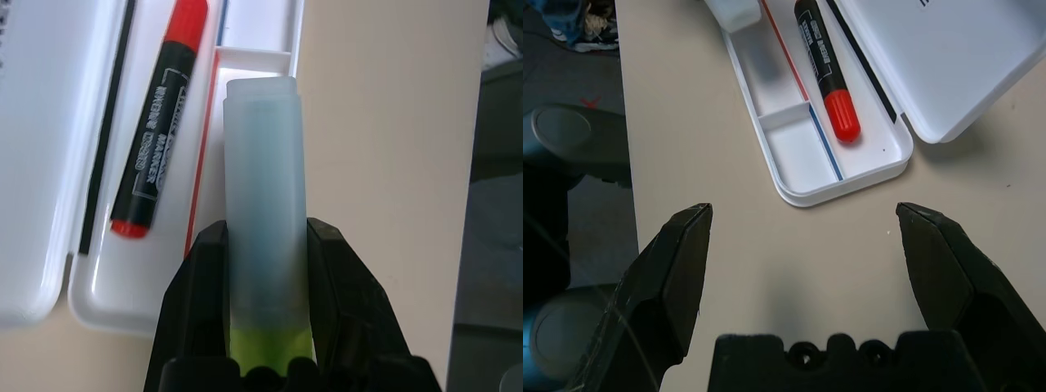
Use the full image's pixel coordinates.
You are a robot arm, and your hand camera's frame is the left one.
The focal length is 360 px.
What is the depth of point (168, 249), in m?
0.166
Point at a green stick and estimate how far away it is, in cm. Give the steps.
Location: (264, 218)
Edge pixels: (227, 228), (306, 224)
Size in the image = sqrt((306 - 227)**2 + (228 - 224)**2) = 79 px
Real size ~ 2.5 cm
Depth = focal length * real size / size in the image = 360 * 2.5 / 79 = 11.4 cm
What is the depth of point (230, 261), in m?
0.115
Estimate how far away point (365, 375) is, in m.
0.063
